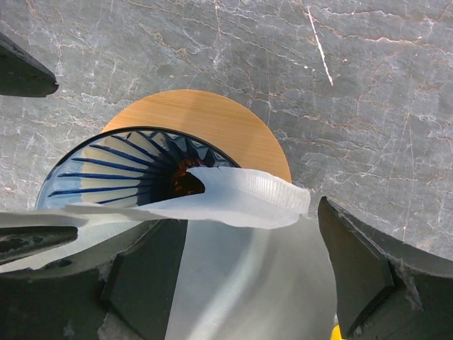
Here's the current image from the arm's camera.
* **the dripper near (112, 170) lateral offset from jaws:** 6 cm to the left
